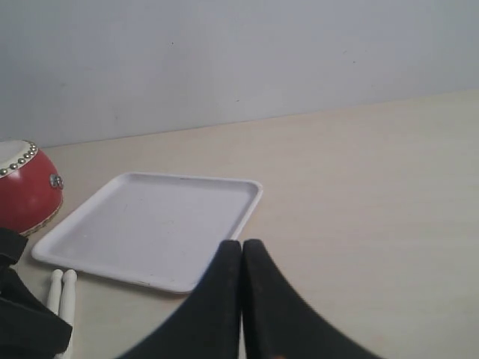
<question>If we only count the gripper's forward direction, how far is the white tray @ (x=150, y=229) from the fingertips? Use a full sentence.</question>
<answer>The approach depth from the fingertips to the white tray is about 31.5 centimetres.</answer>
<question>How far do I shift left or right to line up with the white tray? Use a full sentence.</question>
<answer>The side-to-side move that centers the gripper on the white tray is 11.0 centimetres left.</answer>
